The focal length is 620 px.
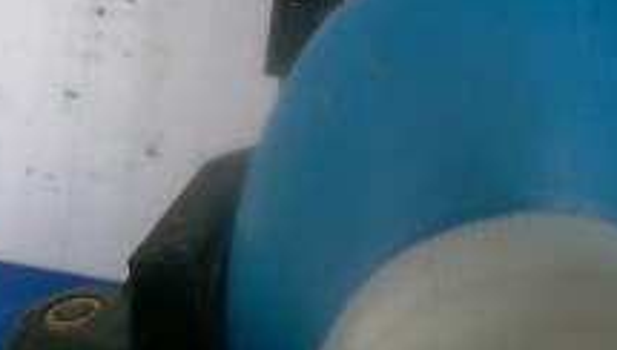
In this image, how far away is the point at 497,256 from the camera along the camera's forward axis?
0.211 ft

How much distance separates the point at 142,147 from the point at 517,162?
300 millimetres

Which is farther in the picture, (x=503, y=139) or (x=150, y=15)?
(x=150, y=15)

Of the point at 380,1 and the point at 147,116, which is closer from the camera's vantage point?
the point at 380,1

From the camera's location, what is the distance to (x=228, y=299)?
0.306 feet

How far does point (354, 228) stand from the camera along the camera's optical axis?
7.9cm

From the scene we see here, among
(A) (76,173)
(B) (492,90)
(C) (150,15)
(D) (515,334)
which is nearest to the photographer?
(D) (515,334)

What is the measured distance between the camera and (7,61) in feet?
1.123

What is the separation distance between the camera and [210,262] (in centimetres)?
9.3

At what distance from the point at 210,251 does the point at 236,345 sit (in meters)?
0.014

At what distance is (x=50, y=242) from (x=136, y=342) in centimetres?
31.4

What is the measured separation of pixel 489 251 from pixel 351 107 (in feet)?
0.090

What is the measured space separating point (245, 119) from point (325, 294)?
0.872 ft

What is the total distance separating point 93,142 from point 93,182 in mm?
23

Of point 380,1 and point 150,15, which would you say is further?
point 150,15

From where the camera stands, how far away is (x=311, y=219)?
8.3cm

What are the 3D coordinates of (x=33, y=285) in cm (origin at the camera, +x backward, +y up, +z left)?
(-35.5, -5.9, 14.7)

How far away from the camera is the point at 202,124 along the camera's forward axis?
1.125ft

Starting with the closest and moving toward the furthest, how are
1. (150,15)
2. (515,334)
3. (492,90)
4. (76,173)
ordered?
1. (515,334)
2. (492,90)
3. (150,15)
4. (76,173)

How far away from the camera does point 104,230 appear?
0.366 m

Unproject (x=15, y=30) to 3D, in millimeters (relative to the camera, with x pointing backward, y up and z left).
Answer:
(-337, 76, 150)

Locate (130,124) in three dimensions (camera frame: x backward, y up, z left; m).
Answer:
(-0.346, 0.027, 0.094)

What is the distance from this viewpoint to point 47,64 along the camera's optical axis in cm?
34.1
